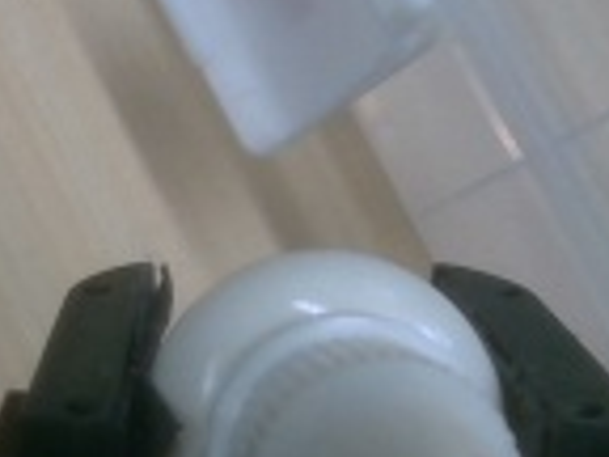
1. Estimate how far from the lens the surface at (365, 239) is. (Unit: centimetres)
Roughly 25.2 cm
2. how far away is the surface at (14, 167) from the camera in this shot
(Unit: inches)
Roughly 9.5 in
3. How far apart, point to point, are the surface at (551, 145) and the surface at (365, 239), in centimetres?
Roughly 5.8 cm
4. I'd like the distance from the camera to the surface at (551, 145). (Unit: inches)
Roughly 10.4 in
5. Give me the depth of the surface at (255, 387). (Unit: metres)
Roughly 0.076 m
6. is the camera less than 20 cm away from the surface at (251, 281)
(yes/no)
Yes
